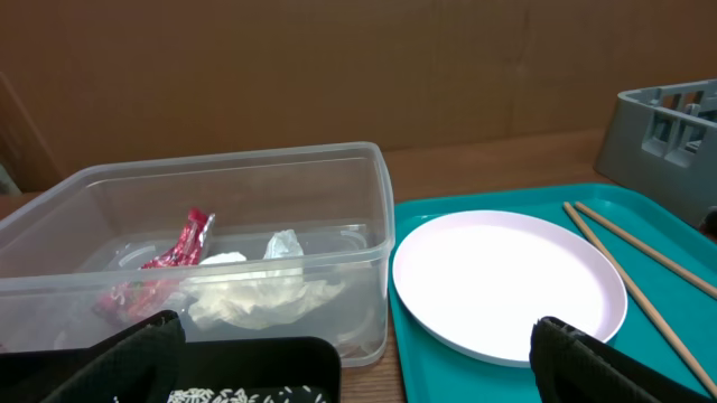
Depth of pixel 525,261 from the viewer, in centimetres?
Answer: Pixel 525,261 sits about 34.6 centimetres away.
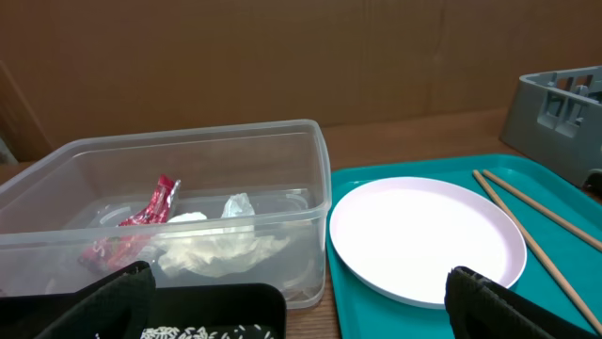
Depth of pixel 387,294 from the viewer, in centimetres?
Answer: Pixel 387,294 sits about 26.5 centimetres away.
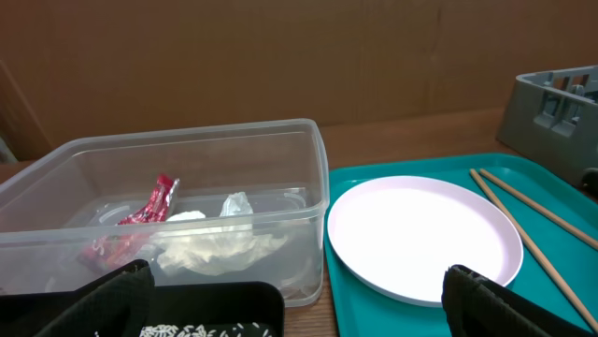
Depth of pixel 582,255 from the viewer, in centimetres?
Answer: Pixel 582,255 sits about 29.3 centimetres away.
